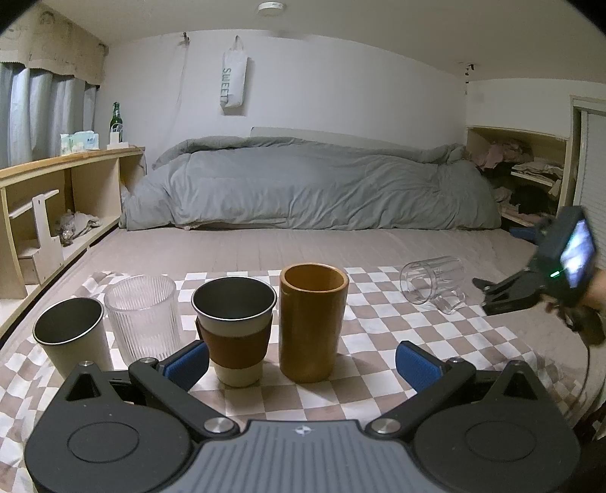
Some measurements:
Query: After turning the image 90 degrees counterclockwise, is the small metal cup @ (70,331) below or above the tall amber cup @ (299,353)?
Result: Below.
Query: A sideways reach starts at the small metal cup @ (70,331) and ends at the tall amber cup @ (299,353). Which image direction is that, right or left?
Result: Right.
